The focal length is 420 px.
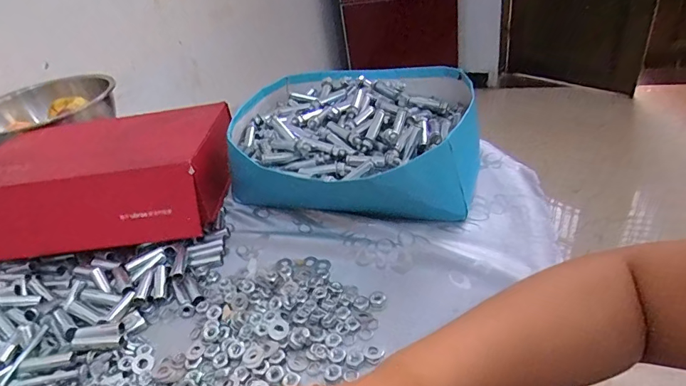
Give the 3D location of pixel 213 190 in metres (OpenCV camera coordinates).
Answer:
(-0.156, -0.003, 0.510)

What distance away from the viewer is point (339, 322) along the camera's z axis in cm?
35.4

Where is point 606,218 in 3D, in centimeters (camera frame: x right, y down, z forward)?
(92.7, 8.9, 148.4)

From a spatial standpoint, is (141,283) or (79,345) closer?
(79,345)

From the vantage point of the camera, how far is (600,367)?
10.79 inches

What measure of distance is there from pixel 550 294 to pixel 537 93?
256.4 centimetres

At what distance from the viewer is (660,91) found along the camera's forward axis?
218.5 cm

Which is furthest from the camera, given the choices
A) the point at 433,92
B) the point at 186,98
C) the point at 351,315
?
the point at 186,98

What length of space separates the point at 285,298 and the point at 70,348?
180 mm

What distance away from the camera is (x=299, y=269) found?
0.42m

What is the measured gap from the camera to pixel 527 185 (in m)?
0.49

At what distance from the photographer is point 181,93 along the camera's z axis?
1.23 meters

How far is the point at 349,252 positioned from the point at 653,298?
24.6 centimetres

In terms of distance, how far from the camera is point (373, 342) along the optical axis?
1.114ft

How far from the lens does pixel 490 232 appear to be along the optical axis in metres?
0.42

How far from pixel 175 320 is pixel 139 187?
5.79 inches

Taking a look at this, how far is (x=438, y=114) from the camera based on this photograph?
1.738 ft

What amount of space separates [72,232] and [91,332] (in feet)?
0.48

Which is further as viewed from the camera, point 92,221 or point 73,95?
point 73,95

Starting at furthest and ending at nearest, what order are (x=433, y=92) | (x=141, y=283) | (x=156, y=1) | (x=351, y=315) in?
1. (x=156, y=1)
2. (x=433, y=92)
3. (x=141, y=283)
4. (x=351, y=315)

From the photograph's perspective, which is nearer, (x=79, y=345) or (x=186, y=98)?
(x=79, y=345)

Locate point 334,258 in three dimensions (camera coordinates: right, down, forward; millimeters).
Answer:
(-8, 66, 421)

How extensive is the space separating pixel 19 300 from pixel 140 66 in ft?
2.76
